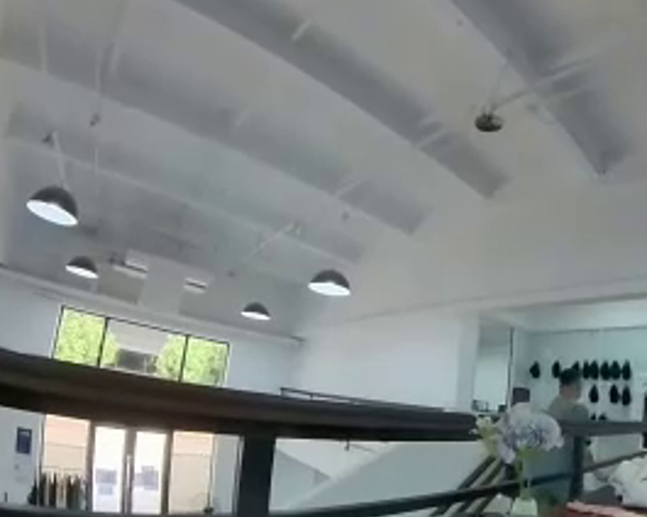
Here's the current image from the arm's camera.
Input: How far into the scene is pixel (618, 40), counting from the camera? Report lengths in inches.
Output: 78.2 inches
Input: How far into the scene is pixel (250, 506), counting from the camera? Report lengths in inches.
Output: 23.7 inches
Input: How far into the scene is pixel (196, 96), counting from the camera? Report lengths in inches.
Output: 162.3 inches
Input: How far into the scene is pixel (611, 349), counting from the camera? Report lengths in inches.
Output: 150.7 inches
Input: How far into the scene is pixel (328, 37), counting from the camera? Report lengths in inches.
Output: 124.2 inches
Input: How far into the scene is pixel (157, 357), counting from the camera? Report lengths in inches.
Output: 278.0 inches
